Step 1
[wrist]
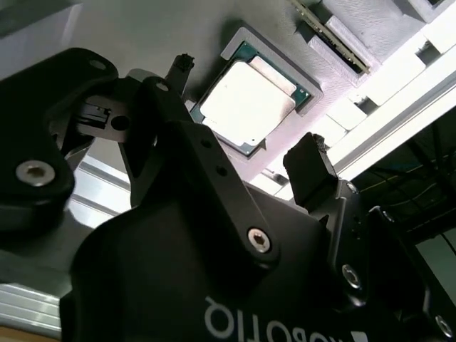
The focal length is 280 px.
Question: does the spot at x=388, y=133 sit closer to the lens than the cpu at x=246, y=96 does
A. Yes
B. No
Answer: B

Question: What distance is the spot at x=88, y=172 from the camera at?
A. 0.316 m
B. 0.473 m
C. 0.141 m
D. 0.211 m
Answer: D

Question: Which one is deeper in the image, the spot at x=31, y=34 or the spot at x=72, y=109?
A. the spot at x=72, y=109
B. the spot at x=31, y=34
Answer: B

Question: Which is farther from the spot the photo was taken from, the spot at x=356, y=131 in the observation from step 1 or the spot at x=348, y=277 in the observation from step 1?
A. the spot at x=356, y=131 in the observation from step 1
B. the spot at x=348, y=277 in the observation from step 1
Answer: A

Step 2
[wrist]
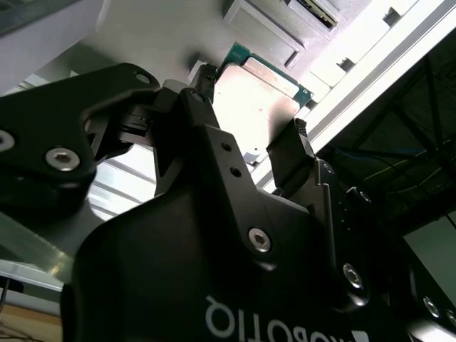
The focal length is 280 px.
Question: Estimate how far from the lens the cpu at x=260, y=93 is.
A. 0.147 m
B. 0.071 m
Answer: A

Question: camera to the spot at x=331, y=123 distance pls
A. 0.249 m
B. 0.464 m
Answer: A

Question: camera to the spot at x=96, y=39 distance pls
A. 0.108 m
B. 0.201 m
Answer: B

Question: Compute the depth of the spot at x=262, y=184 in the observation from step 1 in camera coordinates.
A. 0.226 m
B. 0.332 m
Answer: A

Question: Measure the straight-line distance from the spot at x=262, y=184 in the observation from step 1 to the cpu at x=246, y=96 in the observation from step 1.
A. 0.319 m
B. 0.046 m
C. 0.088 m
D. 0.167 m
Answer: C

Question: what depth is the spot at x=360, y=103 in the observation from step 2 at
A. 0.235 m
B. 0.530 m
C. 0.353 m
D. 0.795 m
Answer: A

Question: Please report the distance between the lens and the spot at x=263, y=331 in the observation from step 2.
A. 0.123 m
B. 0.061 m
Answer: B

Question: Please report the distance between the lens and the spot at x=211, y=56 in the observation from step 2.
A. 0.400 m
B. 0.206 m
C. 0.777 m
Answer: B

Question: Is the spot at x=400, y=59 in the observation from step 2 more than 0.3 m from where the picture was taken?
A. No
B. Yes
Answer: A

